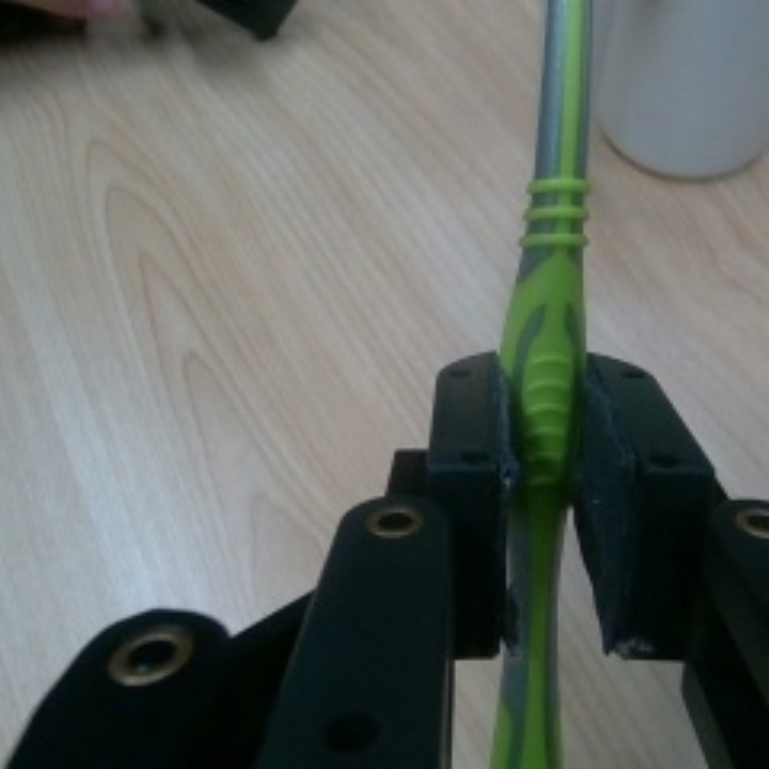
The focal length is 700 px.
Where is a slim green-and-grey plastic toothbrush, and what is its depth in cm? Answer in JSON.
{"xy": [546, 344], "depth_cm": 9.6}
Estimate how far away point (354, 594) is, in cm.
6.2
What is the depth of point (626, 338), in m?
0.239
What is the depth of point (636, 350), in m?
0.237
